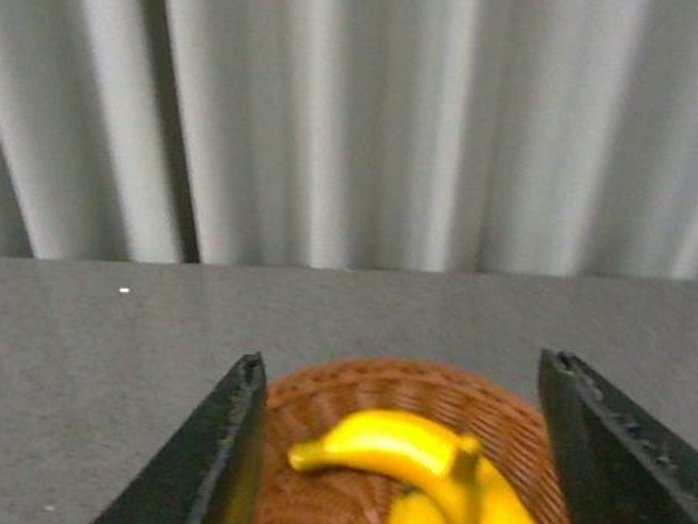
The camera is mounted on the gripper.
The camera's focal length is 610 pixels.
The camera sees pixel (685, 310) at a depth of 58 cm.
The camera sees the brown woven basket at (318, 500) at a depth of 39 cm.
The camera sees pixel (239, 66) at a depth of 53 cm.
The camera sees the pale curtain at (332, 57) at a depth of 51 cm.
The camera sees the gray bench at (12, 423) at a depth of 45 cm.
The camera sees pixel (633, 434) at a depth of 8 cm.
